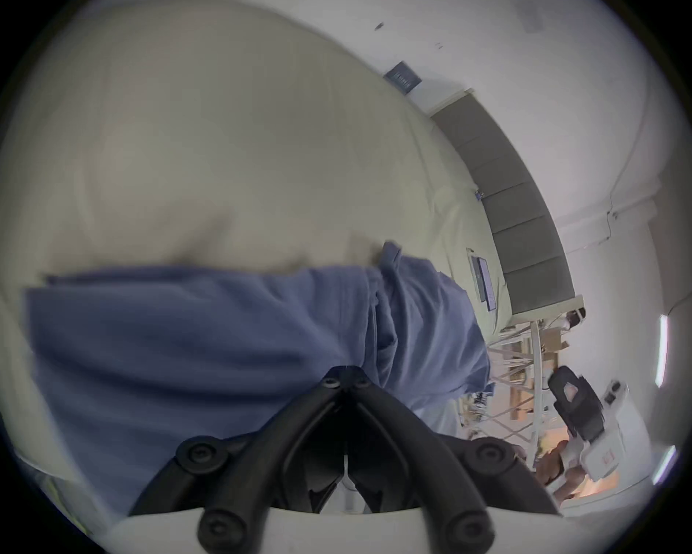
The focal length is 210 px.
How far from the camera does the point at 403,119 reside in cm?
51.6

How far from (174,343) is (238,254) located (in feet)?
0.239

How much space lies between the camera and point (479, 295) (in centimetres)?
44.7

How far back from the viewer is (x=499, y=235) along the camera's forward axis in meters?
0.673

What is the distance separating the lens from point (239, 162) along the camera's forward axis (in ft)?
0.481

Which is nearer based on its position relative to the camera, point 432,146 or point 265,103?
point 265,103

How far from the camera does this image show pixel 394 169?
329mm

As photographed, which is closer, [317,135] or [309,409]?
[309,409]

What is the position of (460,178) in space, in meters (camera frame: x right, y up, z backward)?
(0.419, 0.360, -0.634)

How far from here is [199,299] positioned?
10.3cm

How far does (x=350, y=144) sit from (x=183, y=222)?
0.247 metres

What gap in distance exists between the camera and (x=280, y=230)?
15.8 centimetres

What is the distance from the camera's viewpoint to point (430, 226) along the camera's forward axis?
349 mm

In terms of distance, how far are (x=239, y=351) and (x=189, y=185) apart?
0.407ft

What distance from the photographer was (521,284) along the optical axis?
60.6cm

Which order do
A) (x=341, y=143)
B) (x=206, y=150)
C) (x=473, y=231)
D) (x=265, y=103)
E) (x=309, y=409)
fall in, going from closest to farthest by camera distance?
(x=309, y=409)
(x=206, y=150)
(x=265, y=103)
(x=341, y=143)
(x=473, y=231)

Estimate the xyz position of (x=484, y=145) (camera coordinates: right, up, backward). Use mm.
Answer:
(625, 594, -676)

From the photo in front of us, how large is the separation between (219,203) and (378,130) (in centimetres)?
36.3

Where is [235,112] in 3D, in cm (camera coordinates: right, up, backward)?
(-11.6, 17.3, -15.3)

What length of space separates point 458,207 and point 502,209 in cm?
34.2

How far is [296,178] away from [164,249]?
0.435 feet

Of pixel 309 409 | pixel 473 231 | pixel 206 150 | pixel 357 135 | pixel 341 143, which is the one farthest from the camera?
pixel 473 231

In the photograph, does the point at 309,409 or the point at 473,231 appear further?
the point at 473,231
